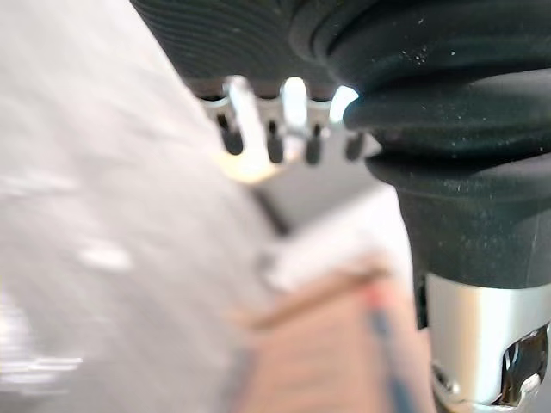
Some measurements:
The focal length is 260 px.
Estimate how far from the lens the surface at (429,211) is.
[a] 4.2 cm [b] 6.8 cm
[b]

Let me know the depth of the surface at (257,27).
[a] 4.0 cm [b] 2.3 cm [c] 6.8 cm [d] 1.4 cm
[c]

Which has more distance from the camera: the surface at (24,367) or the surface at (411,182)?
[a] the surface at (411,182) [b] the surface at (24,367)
[b]

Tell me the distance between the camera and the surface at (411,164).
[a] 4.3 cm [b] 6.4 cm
[b]

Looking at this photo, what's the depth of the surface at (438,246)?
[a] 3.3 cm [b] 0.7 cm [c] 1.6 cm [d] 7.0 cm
[d]

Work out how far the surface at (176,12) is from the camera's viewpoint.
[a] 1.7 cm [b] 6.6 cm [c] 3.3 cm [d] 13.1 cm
[b]

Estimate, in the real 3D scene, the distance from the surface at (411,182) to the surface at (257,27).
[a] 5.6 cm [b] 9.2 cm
[a]

